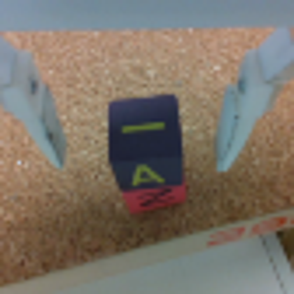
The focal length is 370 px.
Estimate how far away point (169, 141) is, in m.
0.169
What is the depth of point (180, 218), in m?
0.216
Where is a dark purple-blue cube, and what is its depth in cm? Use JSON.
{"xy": [148, 148], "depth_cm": 16.9}
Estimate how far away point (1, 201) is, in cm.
23.0
